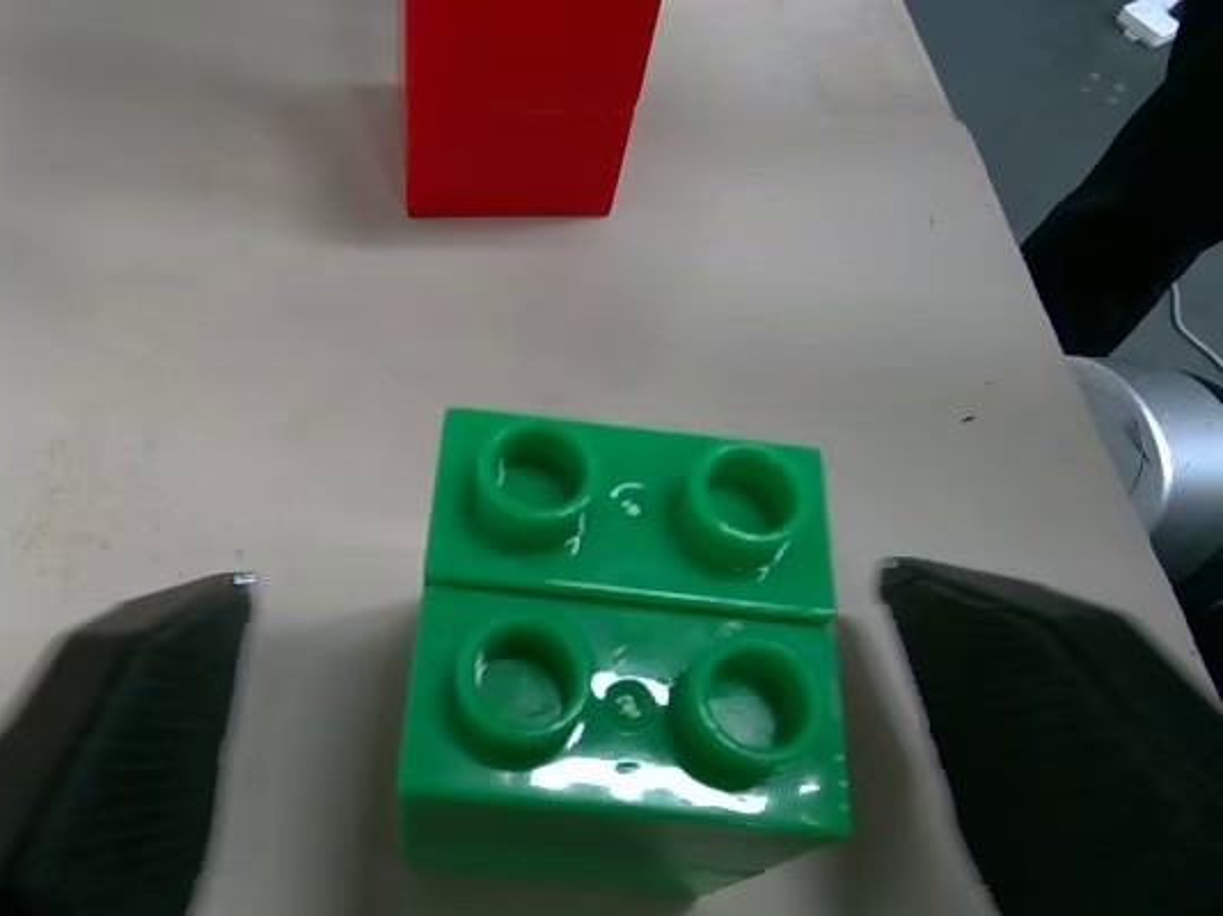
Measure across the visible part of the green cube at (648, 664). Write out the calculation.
Actual size: about 3.5 cm
Edges: (418, 638), (841, 687)
Size in the image = sqrt((841 - 418)^2 + (687 - 638)^2) = 426 px
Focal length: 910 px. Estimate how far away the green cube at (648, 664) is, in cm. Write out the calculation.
Distance from the camera = focal length * actual size / size in the image = 910 * 3.5 / 426 = 7.5 cm
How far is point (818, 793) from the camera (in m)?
0.07
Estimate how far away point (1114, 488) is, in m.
0.12
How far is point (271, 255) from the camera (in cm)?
12.9
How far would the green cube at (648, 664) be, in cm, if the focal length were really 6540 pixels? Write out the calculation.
Distance from the camera = focal length * actual size / size in the image = 6540 * 3.5 / 426 = 53.7 cm
